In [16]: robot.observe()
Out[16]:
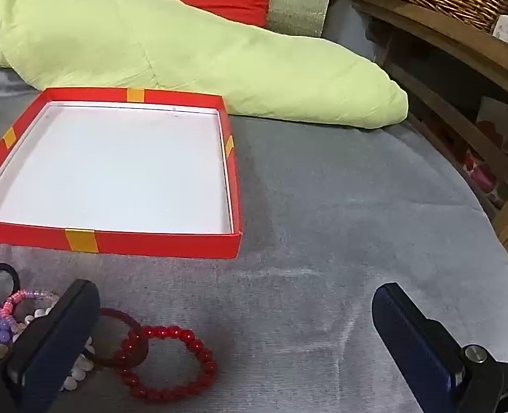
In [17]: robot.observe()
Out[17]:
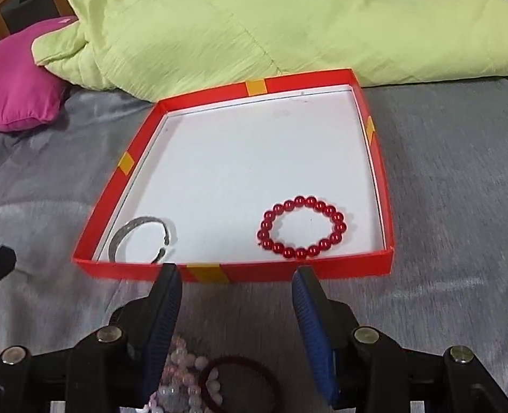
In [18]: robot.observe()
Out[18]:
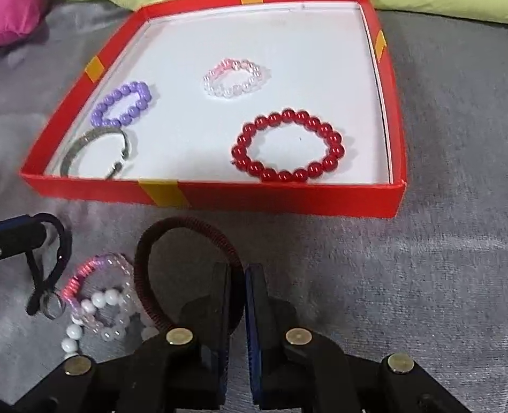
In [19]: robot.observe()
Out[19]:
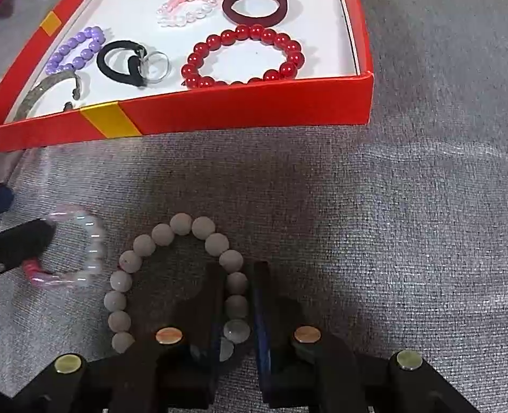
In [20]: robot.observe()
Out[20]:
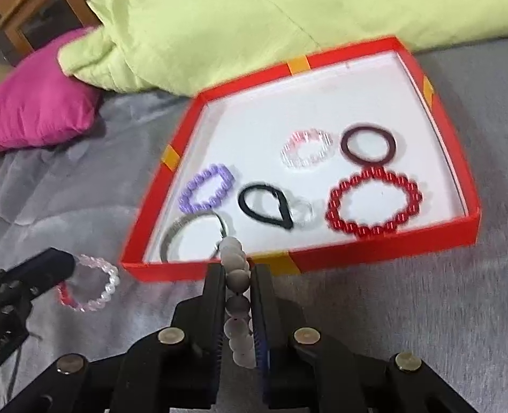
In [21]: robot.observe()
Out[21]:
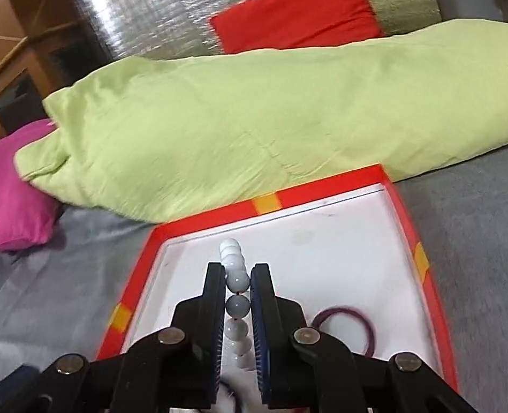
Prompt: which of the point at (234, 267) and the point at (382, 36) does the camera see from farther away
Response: point at (382, 36)

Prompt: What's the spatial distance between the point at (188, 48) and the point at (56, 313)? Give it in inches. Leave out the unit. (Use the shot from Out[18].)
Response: 10.6

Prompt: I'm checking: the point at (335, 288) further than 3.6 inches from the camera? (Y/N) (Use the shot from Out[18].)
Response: Y

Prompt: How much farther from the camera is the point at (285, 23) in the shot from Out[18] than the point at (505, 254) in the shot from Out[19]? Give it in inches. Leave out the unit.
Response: 7.3

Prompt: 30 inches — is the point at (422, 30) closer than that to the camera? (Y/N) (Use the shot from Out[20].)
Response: Y

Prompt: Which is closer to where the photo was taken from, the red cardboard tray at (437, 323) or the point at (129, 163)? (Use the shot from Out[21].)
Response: red cardboard tray at (437, 323)

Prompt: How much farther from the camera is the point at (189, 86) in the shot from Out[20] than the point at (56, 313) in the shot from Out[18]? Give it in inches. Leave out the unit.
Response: 11.7

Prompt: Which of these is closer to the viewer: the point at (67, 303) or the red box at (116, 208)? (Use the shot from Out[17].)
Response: point at (67, 303)

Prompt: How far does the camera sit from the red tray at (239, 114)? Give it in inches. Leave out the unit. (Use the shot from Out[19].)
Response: 5.8

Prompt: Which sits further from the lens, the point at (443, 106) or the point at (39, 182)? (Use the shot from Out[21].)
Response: point at (39, 182)

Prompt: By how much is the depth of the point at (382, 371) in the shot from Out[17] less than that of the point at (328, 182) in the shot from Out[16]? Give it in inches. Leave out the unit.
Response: 13.2

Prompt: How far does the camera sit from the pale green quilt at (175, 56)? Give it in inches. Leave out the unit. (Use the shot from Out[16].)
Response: 17.5

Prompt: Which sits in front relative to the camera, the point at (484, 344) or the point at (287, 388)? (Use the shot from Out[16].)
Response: point at (287, 388)

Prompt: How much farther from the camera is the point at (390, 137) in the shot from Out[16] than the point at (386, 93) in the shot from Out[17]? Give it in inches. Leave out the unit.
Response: 6.5

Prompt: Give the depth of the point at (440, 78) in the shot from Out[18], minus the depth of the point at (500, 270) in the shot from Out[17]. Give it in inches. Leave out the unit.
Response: 1.6

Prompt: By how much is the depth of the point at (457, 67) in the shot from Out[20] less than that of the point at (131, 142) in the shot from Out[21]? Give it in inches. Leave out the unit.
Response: 4.0

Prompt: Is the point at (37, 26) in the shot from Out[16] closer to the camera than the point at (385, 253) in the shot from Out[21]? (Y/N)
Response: N

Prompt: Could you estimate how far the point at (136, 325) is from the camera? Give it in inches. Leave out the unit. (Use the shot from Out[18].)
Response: 6.4

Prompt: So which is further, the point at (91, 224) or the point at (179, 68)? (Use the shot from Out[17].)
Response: point at (179, 68)

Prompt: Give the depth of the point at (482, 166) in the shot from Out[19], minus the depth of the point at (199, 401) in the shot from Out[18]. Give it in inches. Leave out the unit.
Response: 2.3

